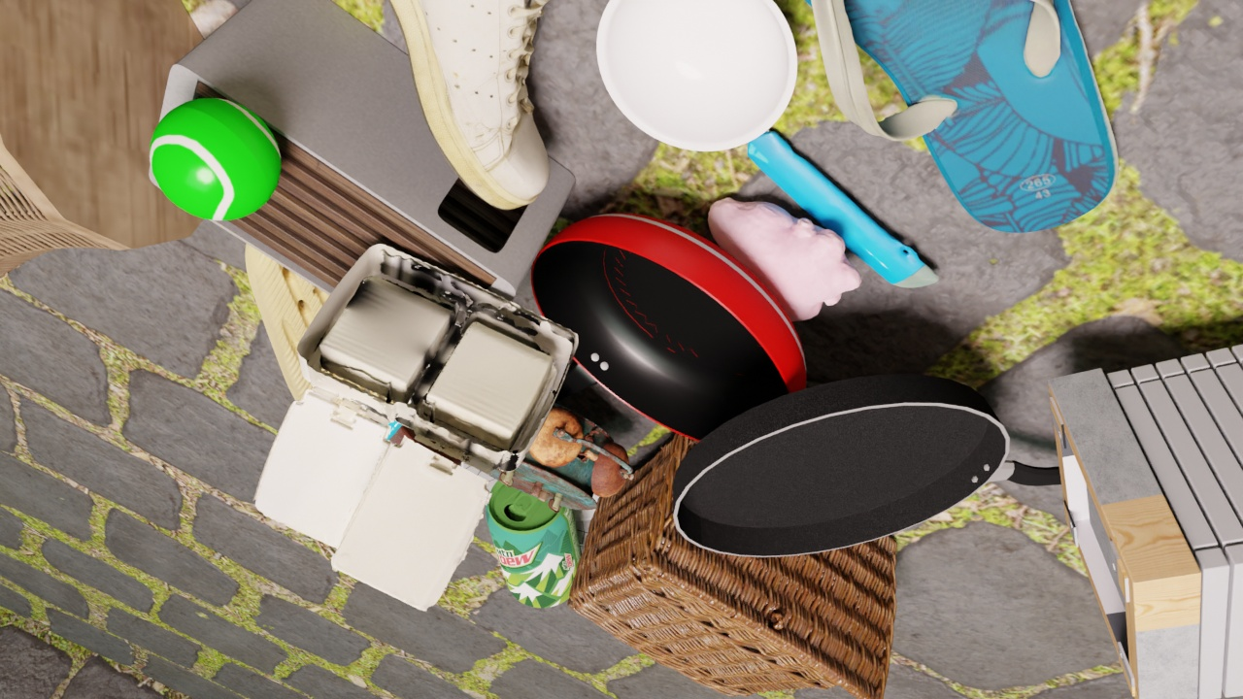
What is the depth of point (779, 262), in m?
0.554
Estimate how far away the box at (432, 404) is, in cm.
51.8
